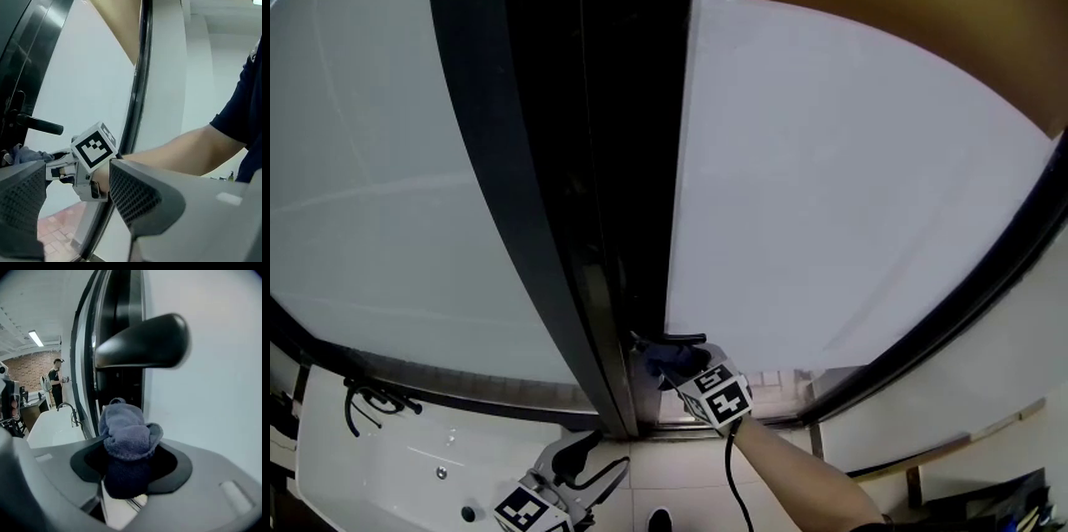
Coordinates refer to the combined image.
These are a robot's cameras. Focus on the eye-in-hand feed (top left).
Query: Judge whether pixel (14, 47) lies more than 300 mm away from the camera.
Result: No
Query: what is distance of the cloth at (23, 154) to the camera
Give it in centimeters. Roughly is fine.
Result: 22 cm
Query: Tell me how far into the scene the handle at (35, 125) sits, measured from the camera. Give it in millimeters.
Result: 205 mm
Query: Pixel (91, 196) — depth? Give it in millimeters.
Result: 284 mm
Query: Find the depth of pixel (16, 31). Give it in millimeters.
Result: 119 mm
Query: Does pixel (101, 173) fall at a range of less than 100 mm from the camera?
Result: No
